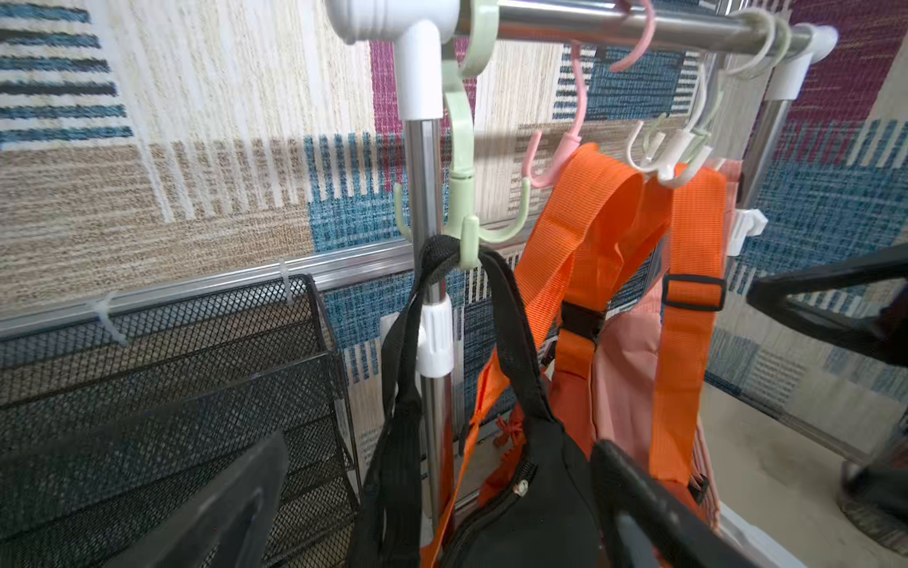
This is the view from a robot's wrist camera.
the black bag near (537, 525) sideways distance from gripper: Right 75 millimetres.
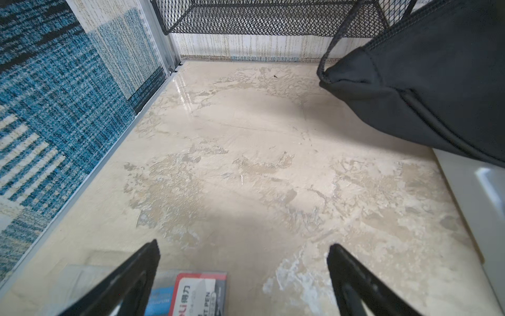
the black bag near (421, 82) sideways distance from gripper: Right 108 millimetres.
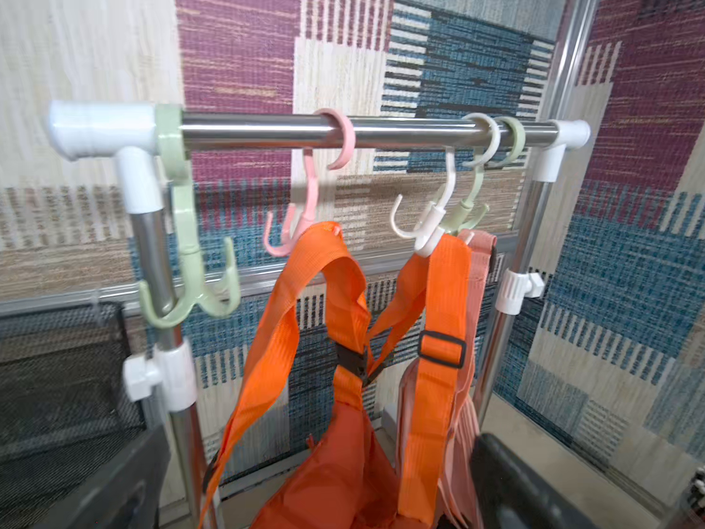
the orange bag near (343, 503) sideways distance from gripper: Right 28 millimetres.
